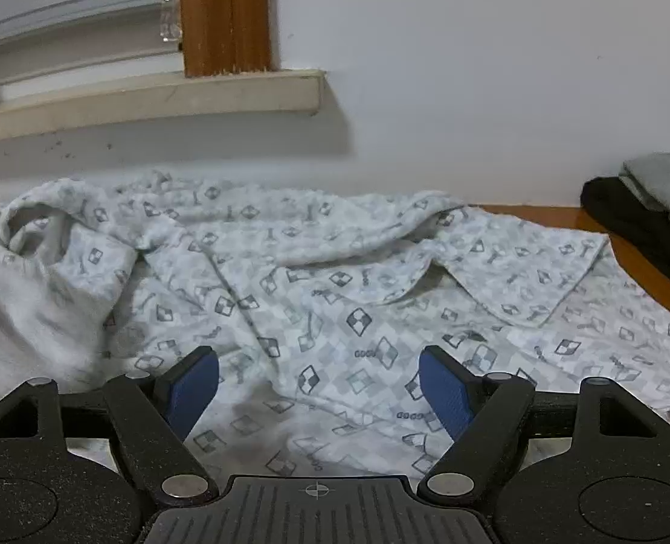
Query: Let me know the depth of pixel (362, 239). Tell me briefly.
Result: Relative to the camera, pixel (362, 239) sits at a depth of 28.2 centimeters.
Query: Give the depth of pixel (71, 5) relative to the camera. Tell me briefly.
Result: The z-distance from the camera to pixel (71, 5) is 34.7 centimeters.
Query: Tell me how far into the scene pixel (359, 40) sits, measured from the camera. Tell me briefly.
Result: Pixel (359, 40) has a depth from the camera of 32.2 centimeters.
